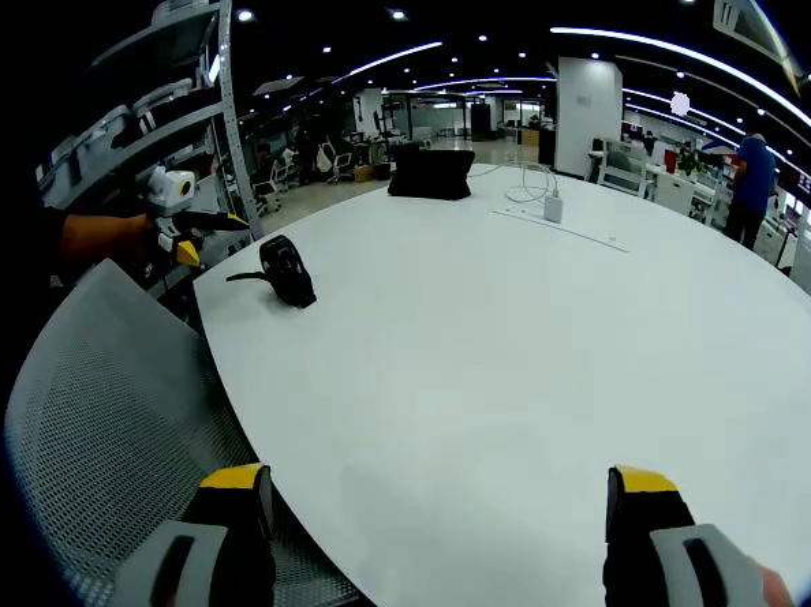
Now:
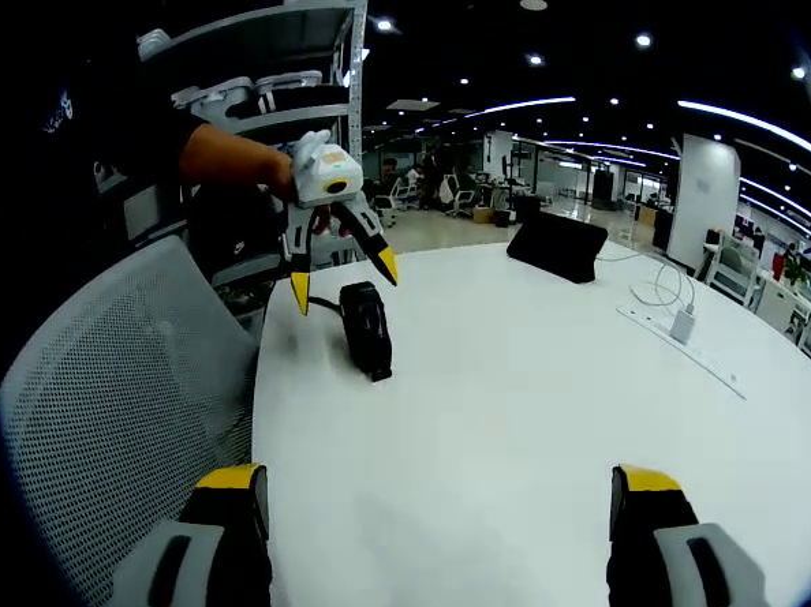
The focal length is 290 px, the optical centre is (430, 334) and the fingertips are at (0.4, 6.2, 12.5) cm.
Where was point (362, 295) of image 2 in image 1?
[277, 244]
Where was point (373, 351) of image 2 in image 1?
[297, 286]
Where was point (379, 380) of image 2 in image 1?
[307, 306]
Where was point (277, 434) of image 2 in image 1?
[240, 390]
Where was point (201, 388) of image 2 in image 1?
[168, 383]
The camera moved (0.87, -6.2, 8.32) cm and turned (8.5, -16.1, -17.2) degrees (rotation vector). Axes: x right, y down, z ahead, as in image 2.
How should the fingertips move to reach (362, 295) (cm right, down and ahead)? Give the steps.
Match in image 1: (277, 244)
Lens distortion: too large to triangulate
Depth by eye ≈ 30.5 cm
Right of the camera ≈ -7.3 cm
Down from the camera ≈ -4.3 cm
From the fingertips = (right, down, depth) - fingertips = (-7.3, -4.3, 30.5) - (0.4, 6.2, 12.5) = (-7.7, -10.5, 18.0) cm
Between the fingers? no
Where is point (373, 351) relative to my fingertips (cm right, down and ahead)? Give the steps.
Match in image 1: (297, 286)
Lens distortion: too large to triangulate
Depth by eye ≈ 30.1 cm
Right of the camera = (x - centre x) × depth / focal length = (373 - 430) × 30.1 / 290 = -5.9 cm
Down from the camera = (y - centre y) × depth / focal length = (351 - 334) × 30.1 / 290 = 1.8 cm
From the fingertips = (right, down, depth) - fingertips = (-5.9, 1.8, 30.1) - (0.4, 6.2, 12.5) = (-6.3, -4.4, 17.6) cm
Between the fingers? no
